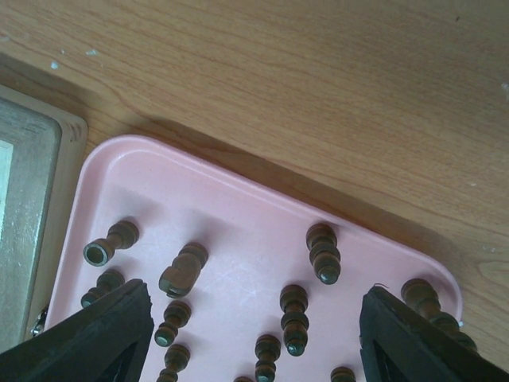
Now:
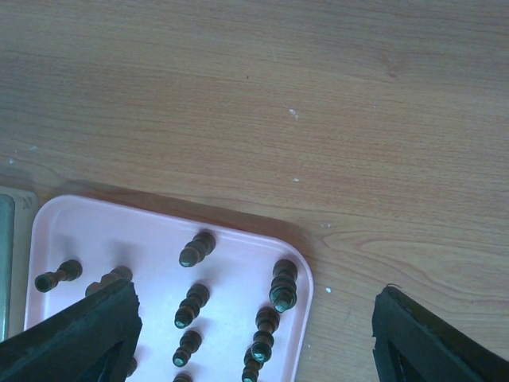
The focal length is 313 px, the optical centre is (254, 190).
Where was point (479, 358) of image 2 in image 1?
on the gripper
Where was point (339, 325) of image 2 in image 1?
hidden
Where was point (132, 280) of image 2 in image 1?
[207, 263]
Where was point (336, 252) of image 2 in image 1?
[488, 283]
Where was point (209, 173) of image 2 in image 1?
[353, 148]
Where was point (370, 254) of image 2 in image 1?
out of view
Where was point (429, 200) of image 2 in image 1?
out of view
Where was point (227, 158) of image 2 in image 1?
[386, 133]
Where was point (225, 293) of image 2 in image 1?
[330, 304]
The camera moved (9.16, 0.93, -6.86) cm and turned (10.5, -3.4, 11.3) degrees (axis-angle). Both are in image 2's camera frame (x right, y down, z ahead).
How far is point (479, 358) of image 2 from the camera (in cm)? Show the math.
Same point in image 1: it moves with the camera, so can't triangulate
Depth ≈ 5.5 cm
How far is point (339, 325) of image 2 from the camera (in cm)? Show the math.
Same point in image 1: hidden, so can't triangulate
Depth ≈ 22.7 cm
